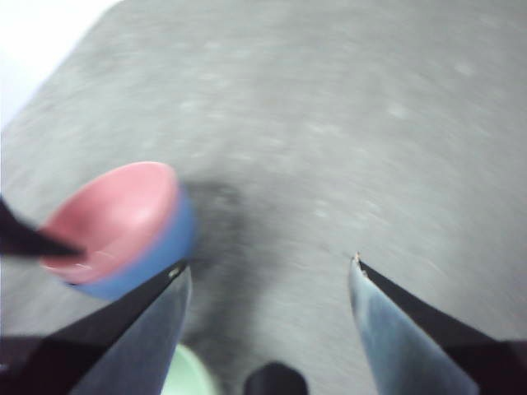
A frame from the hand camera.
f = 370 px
Work out how far left or right the red bowl at <110, 214> is from the claw. [centimeters] Roughly is fine. Count right as positive. Answer: -17
What's the spacing between the jaw tips and the blue bowl at <156, 256>, in centimeters? Roughly is fine. Answer: 21
How far does the TCP still need to travel forward to reach the level of the red bowl at <110, 214>, in centimeters? Roughly is fine. Answer: 26
